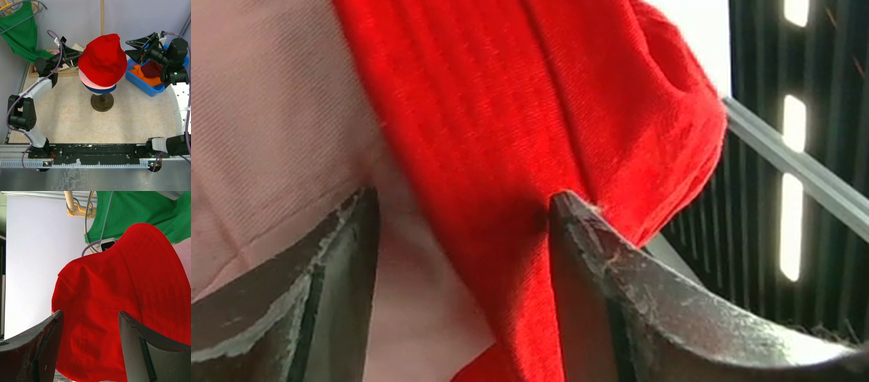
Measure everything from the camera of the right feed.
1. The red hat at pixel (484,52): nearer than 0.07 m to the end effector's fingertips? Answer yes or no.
Yes.
